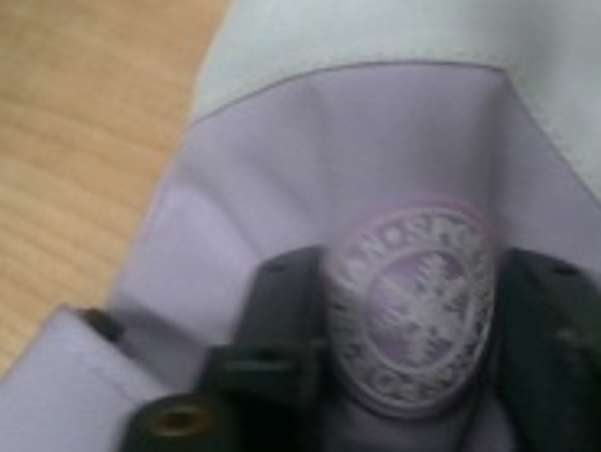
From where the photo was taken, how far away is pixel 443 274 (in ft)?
0.305

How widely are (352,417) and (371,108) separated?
0.139ft

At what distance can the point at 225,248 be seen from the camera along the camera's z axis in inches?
4.34

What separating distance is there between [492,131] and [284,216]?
33mm

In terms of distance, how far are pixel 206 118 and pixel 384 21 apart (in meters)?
0.031

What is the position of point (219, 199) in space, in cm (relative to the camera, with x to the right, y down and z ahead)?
(-1.2, -0.4, 11.1)

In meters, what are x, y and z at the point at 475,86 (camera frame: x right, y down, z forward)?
(0.025, -0.019, 0.099)

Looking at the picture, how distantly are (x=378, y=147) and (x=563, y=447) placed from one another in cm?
4.7

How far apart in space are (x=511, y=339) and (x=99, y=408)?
52 mm

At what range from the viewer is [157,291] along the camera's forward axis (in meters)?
0.109

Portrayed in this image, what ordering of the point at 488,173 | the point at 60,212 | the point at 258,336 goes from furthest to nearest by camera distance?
the point at 60,212, the point at 488,173, the point at 258,336

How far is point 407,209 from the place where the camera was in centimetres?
9.5

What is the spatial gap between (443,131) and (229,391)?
4.8 centimetres

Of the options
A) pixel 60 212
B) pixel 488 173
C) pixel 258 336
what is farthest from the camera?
pixel 60 212

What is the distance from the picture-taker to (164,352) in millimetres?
104

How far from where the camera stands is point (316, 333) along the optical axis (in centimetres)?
8.8

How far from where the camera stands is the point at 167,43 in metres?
0.201

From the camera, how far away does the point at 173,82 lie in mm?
196

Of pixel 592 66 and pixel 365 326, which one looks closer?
pixel 365 326

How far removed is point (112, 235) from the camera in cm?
18.5

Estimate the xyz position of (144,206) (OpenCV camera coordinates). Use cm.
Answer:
(-4.0, -0.5, 18.5)

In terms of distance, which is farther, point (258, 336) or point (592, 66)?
point (592, 66)

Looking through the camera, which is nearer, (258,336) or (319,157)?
(258,336)
